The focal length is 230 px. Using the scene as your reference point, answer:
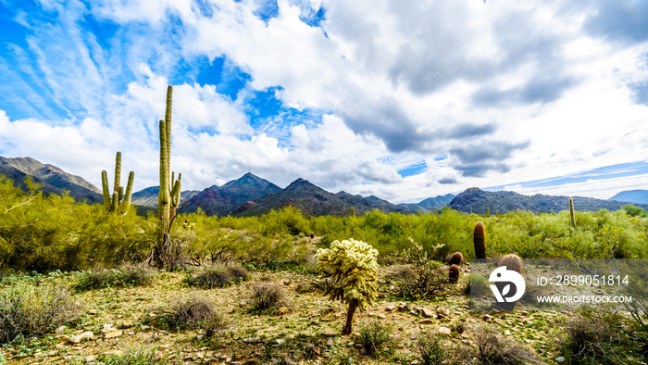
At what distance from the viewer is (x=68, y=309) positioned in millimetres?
4340

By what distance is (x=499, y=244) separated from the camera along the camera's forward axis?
34.8 feet

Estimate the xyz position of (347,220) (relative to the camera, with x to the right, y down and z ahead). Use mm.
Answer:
(1920, 3049, 18953)

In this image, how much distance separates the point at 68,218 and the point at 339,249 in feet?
29.8

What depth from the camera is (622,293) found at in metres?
4.59

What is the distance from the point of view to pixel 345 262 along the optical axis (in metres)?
4.02

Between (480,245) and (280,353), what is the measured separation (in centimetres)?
957

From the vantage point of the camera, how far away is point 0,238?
6266 millimetres

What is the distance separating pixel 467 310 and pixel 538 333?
4.14ft

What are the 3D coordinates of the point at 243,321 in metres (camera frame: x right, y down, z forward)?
(-1.70, 2.96, 4.95)

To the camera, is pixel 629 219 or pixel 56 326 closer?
pixel 56 326

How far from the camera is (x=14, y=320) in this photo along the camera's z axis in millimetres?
3717

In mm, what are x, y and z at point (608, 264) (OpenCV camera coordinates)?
(7018, 2020, 5746)

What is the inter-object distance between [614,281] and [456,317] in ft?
11.4

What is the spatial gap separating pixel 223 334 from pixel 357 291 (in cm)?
256

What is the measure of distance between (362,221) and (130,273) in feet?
44.7

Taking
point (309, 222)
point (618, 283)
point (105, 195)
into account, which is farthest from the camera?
point (309, 222)

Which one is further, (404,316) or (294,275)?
(294,275)

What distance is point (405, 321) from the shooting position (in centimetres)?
491

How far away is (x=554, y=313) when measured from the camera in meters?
5.05

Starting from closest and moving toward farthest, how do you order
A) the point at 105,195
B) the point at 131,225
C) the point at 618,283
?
the point at 618,283, the point at 131,225, the point at 105,195

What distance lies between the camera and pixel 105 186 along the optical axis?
1405 centimetres

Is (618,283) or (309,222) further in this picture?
(309,222)
